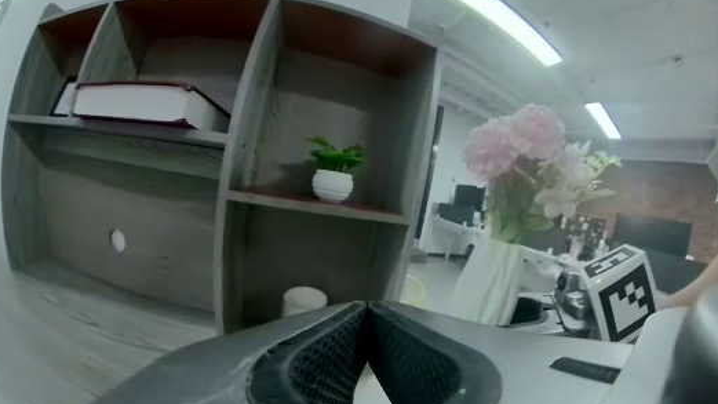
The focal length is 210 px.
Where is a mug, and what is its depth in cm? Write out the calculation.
Position in the image: (305, 299)
Opposite edges: (282, 304), (324, 293)
Size in pixels = √((324 − 282)² + (304 − 293)²) = 43 px
Actual size ≈ 8.0 cm
Depth = focal length × actual size ÷ size in pixels = 210 × 8.0 ÷ 43 = 39.1 cm
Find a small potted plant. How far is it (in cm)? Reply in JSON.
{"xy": [334, 173], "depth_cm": 30.5}
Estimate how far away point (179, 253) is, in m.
0.333
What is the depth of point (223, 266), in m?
0.246
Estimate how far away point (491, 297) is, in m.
0.168
